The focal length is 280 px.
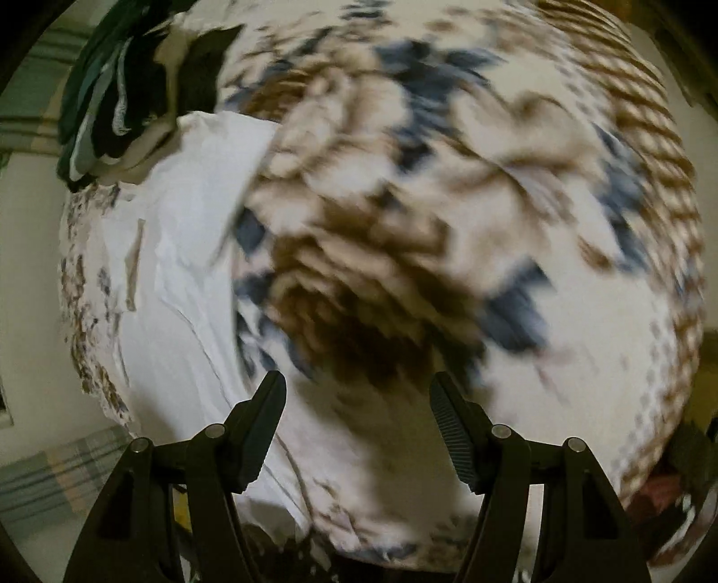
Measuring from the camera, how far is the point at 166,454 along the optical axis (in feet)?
0.199

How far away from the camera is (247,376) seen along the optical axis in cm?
25.3

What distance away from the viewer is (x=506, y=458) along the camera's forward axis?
0.058 m

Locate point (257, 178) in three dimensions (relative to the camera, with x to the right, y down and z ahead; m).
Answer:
(-0.094, -0.121, 0.233)

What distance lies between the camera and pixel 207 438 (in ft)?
0.219

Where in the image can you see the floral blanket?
(449, 225)

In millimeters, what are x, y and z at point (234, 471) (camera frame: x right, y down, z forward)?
(-34, 46, 61)

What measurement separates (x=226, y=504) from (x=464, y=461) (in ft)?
0.225

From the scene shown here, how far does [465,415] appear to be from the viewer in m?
0.081

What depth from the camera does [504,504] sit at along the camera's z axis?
4.3 centimetres

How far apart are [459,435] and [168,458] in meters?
0.092

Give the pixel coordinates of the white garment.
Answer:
(189,252)

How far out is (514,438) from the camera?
0.065 metres

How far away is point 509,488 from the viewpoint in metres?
0.048
